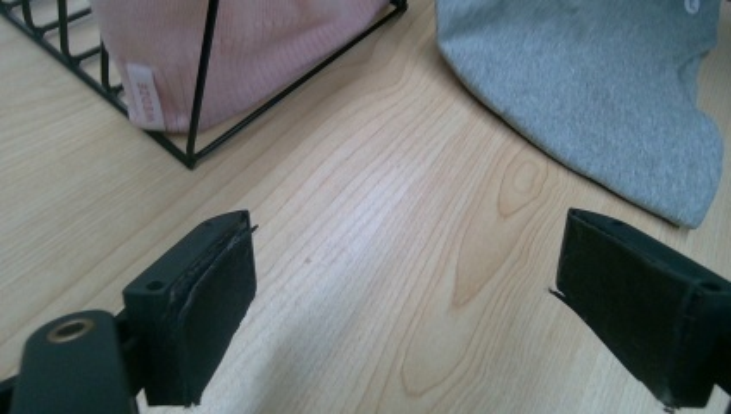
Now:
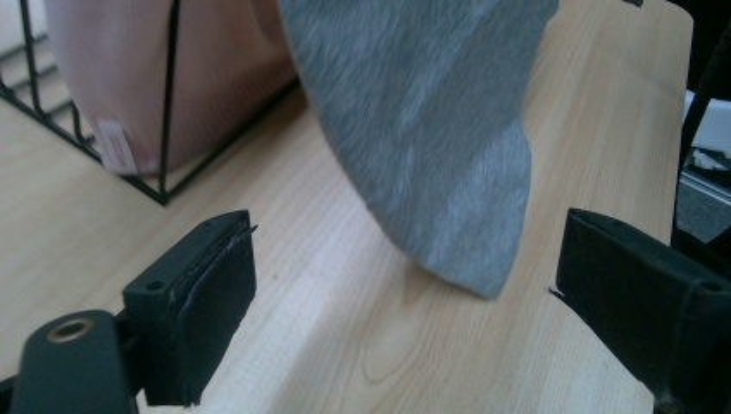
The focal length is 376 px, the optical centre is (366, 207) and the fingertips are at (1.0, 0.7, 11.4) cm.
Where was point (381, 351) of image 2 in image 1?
[424, 359]
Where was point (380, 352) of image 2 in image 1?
[422, 360]
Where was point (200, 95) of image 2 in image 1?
[242, 48]
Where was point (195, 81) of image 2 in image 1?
[240, 26]
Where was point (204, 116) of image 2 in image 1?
[243, 74]
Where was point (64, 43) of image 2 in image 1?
out of view
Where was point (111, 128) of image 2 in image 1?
[140, 73]
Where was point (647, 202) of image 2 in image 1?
out of view
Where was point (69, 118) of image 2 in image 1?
[98, 65]
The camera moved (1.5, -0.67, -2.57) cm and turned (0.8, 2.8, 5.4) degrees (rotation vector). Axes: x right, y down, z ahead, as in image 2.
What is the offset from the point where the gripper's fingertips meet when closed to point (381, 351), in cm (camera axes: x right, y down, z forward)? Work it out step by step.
In image 1: (424, 359)
Lens distortion: small
Corrected for the turn = (424, 359) rotated by (-0.8, -2.8, -5.4) degrees = (420, 359)
Shift in x = 420 - 381 = 39 px
Pixels from centre = 420 - 366 = 54 px
Depth = (focal length × move right - pixels from centre × move ahead) / shift = (376 × 1.5 - 54 × (-2.57)) / 39 = (564 - (-138.78)) / 39 = 702.78 / 39 = 18.0 cm
Right of the camera = (x - centre x) × depth / focal length = (381 - 366) × 18.0 / 376 = 0.7 cm
Down from the camera = (y - centre y) × depth / focal length = (351 - 207) × 18.0 / 376 = 6.9 cm
From the fingertips = (right, down, depth) - fingertips = (0.7, 6.9, 18.0) - (1.0, 0.7, 11.4) = (-0.3, 6.2, 6.6) cm
If I closed now, would that point be between the fingertips? no
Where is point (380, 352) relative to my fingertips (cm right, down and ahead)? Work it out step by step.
In image 1: (422, 360)
Lens distortion: small
Corrected for the turn = (422, 360) rotated by (-0.8, -2.8, -5.4) degrees = (418, 360)
Shift in x = 418 - 380 = 38 px
Pixels from centre = 418 - 366 = 52 px
Depth = (focal length × move right - pixels from centre × move ahead) / shift = (376 × 1.5 - 52 × (-2.57)) / 38 = (564 - (-133.64)) / 38 = 697.64 / 38 = 18.4 cm
Right of the camera = (x - centre x) × depth / focal length = (380 - 366) × 18.4 / 376 = 0.7 cm
Down from the camera = (y - centre y) × depth / focal length = (352 - 207) × 18.4 / 376 = 7.1 cm
From the fingertips = (right, down, depth) - fingertips = (0.7, 7.1, 18.4) - (1.0, 0.7, 11.4) = (-0.3, 6.4, 7.0) cm
If I closed now, would that point be between the fingertips? no
